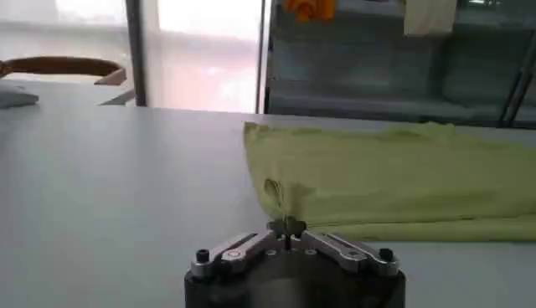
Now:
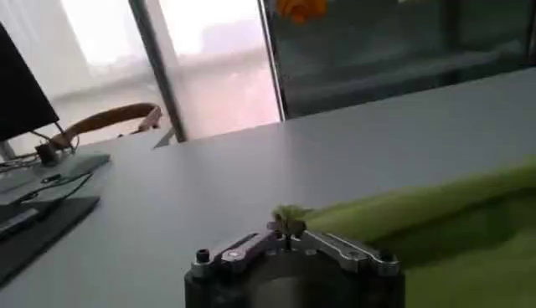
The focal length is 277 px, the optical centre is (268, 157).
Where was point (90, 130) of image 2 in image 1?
[34, 71]
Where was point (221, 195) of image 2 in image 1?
[175, 177]
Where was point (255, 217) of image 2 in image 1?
[219, 217]
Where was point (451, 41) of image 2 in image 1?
[434, 89]
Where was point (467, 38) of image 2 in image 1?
[448, 90]
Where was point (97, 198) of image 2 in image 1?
out of view
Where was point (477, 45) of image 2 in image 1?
[456, 99]
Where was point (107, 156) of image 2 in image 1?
[34, 98]
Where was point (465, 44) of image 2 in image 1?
[445, 95]
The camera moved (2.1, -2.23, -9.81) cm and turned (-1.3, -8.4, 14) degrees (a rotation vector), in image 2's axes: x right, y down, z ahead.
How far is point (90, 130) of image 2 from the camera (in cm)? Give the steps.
Same point in image 1: (34, 71)
Lens distortion: small
Without the rotation = (34, 71) rotated by (1.3, 8.4, -14) degrees = (83, 122)
Shift in y = 122 − 130 = -8 px, too small to triangulate
Depth ≈ 166.8 cm
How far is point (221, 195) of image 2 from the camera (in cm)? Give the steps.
Same point in image 1: (175, 177)
Lens distortion: small
Without the rotation = (175, 177) rotated by (1.3, 8.4, -14) degrees = (225, 186)
Shift in y = 186 − 195 = -9 px, too small to triangulate
Depth ≈ 39.9 cm
